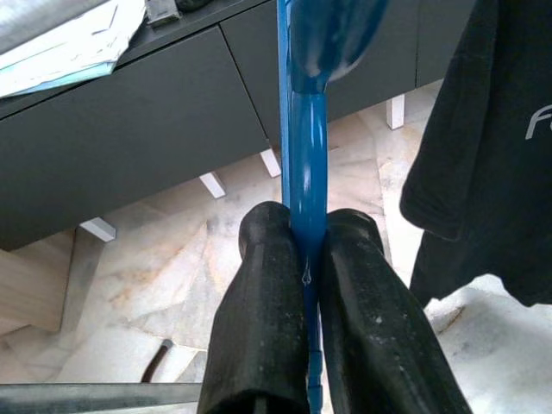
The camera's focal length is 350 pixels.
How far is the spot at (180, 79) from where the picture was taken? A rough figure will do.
I'd estimate 66 cm.
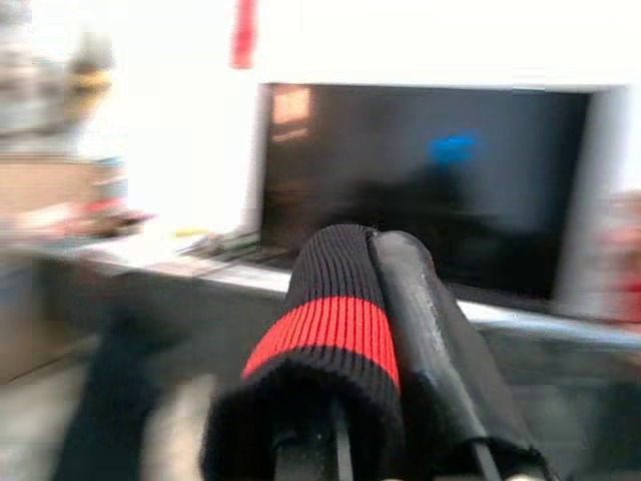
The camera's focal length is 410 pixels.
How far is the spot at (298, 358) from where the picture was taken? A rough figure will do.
I'd estimate 7 cm.
